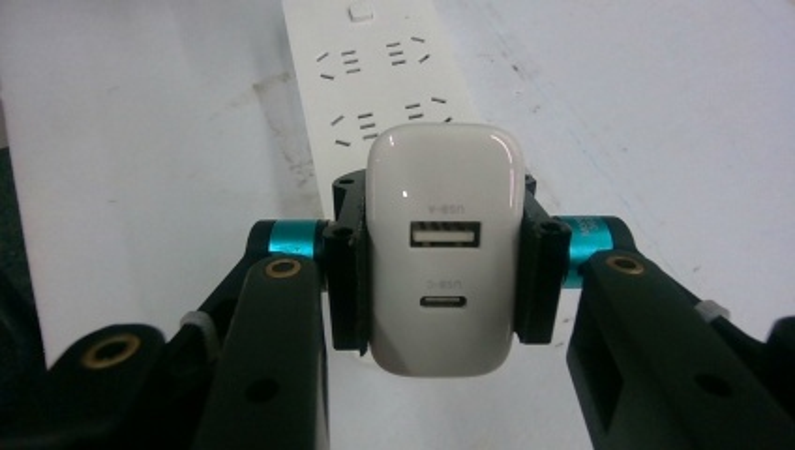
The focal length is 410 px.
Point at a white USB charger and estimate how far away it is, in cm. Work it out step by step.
Pixel: (445, 167)
Edges: (445, 124), (445, 375)
Span in pixels = 375 − 124 = 251 px
Actual span ≈ 6.0 cm
Depth = focal length × actual span / span in pixels = 410 × 6.0 / 251 = 9.8 cm
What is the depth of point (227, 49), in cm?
25.5
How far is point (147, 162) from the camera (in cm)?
22.7
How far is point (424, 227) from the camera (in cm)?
9.2
